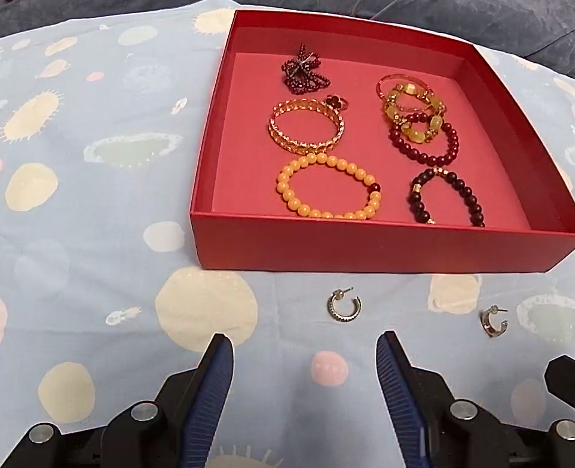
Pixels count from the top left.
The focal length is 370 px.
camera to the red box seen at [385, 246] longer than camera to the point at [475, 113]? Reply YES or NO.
NO
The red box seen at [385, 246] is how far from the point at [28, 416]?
21.2 cm
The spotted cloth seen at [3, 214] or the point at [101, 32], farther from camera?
the point at [101, 32]
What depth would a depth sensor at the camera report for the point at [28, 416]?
14.1 cm
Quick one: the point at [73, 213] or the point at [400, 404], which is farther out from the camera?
the point at [73, 213]
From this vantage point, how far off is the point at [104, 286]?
18.8 cm
